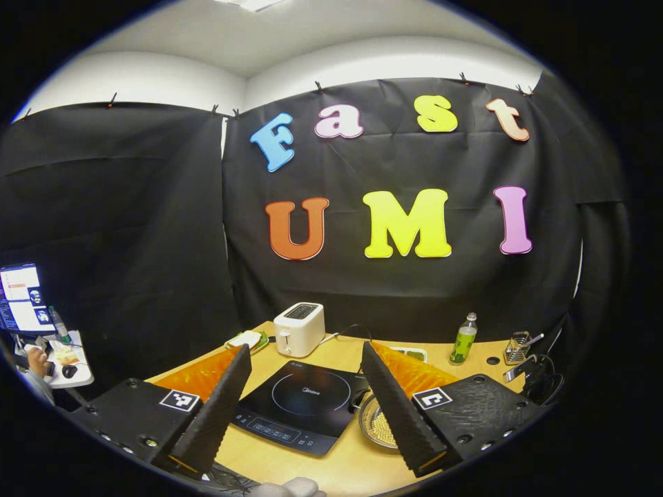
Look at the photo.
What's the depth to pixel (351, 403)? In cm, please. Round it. 39 centimeters
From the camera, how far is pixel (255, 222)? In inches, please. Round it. 41 inches
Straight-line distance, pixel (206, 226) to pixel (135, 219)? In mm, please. 378 millimeters
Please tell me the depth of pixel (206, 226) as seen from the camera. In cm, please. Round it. 97 centimeters
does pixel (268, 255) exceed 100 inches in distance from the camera No
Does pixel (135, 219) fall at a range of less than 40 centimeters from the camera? No
